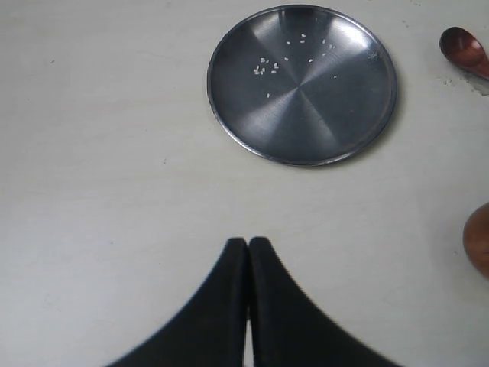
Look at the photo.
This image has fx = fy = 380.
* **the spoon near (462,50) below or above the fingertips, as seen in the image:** above
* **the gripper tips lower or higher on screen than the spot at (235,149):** lower
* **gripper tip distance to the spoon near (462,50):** 42.9 cm
